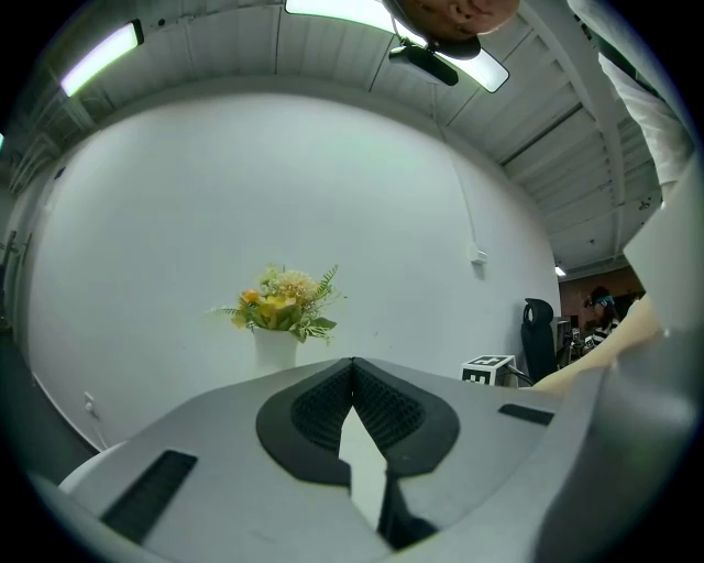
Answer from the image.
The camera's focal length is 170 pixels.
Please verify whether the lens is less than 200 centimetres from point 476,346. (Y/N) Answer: Y
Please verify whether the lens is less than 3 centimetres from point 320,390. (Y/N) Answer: N
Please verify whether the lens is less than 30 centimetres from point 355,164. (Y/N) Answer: N
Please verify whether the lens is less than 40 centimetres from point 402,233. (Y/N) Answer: N
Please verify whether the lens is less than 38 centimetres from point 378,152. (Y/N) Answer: N
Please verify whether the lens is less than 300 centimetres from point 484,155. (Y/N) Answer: Y
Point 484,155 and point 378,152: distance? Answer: About 130.1 centimetres
